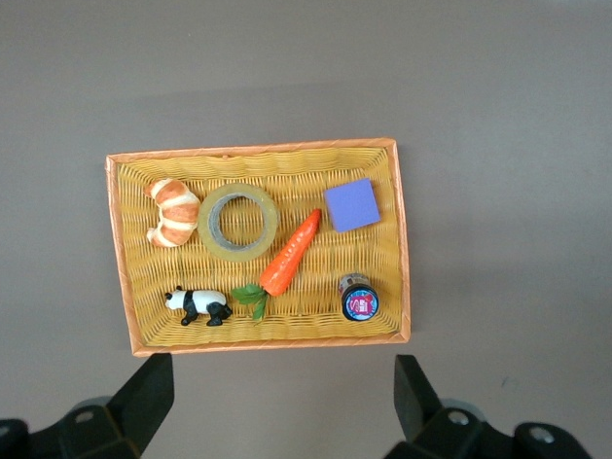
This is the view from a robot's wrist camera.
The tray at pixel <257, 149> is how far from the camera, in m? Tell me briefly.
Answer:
0.506 m.
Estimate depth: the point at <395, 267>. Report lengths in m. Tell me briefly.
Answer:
Estimated at 0.525 m.
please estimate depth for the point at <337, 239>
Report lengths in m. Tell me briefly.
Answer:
Somewhere near 0.568 m.
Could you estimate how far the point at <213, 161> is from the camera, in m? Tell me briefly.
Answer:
I'd estimate 0.525 m.
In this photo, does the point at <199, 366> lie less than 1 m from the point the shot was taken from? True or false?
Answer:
true
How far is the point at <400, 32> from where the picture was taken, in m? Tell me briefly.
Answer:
That's 0.554 m.
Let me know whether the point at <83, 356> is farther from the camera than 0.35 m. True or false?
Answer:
true
